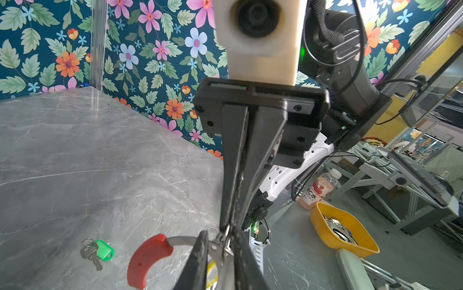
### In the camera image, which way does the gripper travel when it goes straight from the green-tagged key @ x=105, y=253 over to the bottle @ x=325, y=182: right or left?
right

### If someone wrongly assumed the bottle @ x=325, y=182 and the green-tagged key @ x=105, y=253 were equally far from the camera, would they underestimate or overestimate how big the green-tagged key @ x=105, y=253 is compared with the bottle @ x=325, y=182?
overestimate

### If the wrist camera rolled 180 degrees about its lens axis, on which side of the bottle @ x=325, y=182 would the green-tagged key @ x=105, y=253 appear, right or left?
right

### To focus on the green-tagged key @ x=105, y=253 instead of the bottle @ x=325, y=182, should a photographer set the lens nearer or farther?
nearer

